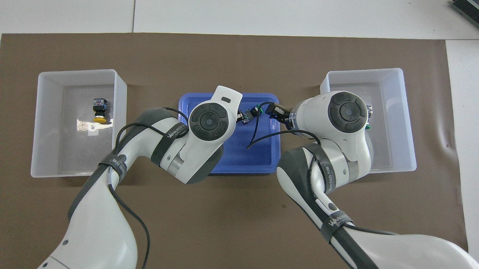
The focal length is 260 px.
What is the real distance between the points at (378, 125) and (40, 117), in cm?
110.4
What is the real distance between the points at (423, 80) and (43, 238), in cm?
138.4
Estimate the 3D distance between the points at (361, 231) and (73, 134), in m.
0.90
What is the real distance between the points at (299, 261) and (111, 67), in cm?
91.7
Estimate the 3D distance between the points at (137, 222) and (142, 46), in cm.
61.0
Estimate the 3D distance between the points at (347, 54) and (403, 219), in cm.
59.9
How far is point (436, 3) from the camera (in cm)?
96.8
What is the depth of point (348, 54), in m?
0.93
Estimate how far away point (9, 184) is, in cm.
85.0
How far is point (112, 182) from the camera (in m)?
0.43
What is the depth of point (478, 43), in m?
0.93
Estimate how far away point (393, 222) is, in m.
0.85
